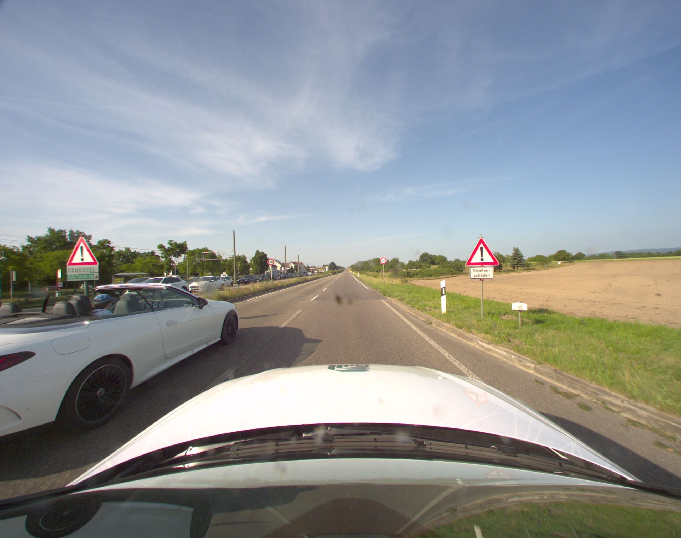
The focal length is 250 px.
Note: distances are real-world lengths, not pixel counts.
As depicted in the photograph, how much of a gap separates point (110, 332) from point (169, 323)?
2.92 ft

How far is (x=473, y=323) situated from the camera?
6058 millimetres

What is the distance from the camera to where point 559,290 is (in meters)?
19.8

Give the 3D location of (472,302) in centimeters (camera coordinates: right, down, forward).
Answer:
(527, 145, 1057)

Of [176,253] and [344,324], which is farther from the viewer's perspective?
[176,253]

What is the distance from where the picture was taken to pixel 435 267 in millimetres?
72575

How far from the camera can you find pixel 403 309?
9.82 metres

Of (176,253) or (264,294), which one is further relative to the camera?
(176,253)

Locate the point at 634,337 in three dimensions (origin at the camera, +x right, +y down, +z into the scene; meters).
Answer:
(5.28, 1.26, 4.65)

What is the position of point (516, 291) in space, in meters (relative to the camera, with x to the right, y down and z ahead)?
(12.57, 1.78, 18.76)

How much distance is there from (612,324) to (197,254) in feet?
247

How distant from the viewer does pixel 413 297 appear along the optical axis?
11.9 metres

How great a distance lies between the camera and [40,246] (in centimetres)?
6195

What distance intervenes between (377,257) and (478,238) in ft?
52.1

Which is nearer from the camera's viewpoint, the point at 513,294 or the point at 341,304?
the point at 341,304

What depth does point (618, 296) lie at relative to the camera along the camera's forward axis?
49.3 feet

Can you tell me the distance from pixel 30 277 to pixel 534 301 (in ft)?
223

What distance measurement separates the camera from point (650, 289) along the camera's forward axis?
18.9 m

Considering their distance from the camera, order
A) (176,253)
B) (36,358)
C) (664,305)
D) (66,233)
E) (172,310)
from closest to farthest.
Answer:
(36,358)
(172,310)
(664,305)
(176,253)
(66,233)

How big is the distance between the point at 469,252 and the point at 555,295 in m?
13.9

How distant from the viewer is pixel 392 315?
8719mm

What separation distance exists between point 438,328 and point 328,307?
5.10 meters

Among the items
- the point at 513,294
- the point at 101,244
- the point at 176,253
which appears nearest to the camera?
the point at 513,294
